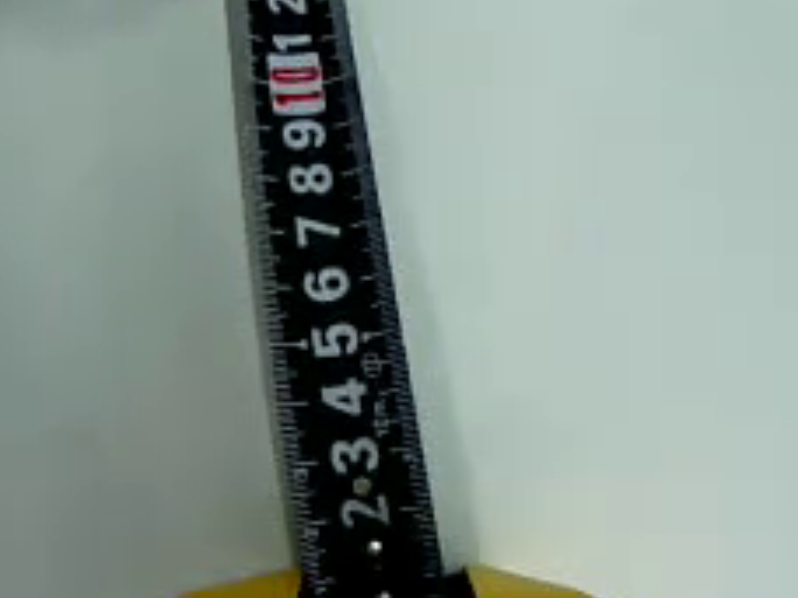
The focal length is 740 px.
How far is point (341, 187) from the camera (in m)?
0.129
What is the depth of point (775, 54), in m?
0.151
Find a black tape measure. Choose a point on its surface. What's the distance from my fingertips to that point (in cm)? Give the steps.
Where the fingertips would meet: at (414, 563), depth ≈ 12.5 cm
Black tape measure: at (348, 428), depth ≈ 11.8 cm
Ahead = object depth − fingertip depth = 11.8 − 12.5 = -0.7 cm
Right of the fingertips ≈ -1.1 cm
Down from the fingertips ≈ -2.8 cm
Total distance = √(ahead² + right² + down²) = √((-0.7)² + (-1.1)² + (-2.8)²) = 3.1 cm
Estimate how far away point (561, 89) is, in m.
0.151
